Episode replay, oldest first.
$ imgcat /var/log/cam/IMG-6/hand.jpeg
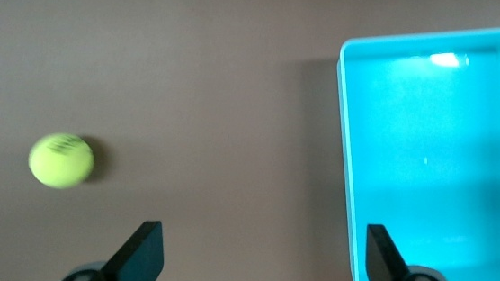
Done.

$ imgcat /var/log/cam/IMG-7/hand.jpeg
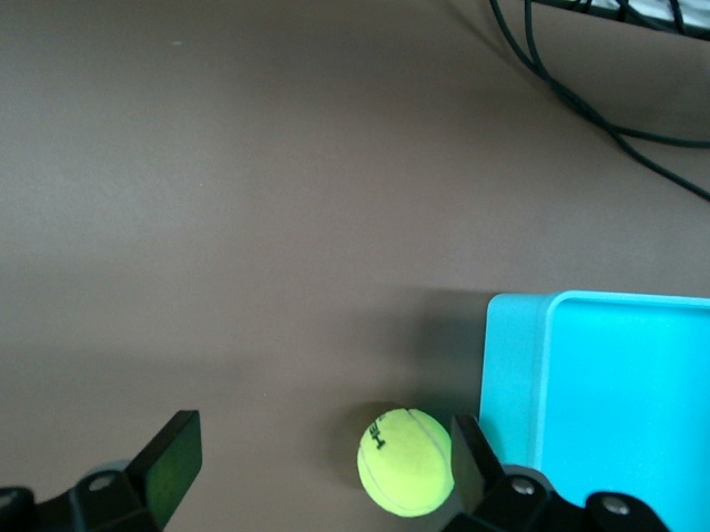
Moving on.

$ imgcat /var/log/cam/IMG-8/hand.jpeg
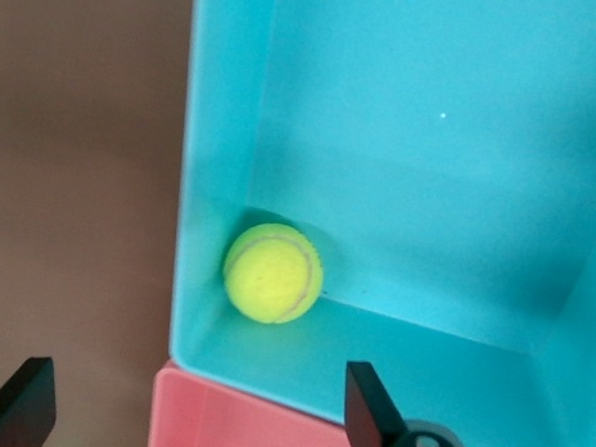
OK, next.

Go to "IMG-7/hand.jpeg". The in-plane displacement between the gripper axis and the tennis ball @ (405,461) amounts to 4 cm right and 6 cm down.
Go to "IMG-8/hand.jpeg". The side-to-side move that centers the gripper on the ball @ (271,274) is 3 cm right.
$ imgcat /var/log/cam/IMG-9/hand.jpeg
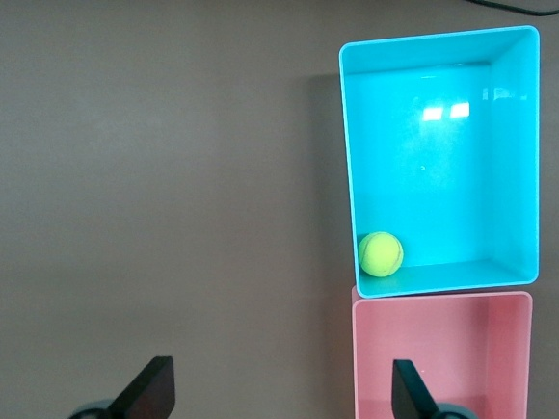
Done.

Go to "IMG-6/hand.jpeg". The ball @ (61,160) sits 38 cm from the gripper's fingertips.
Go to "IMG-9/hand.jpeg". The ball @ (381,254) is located 39 cm from the end effector's fingertips.
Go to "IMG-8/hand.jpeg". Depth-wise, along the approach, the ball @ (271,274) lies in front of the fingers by 14 cm.
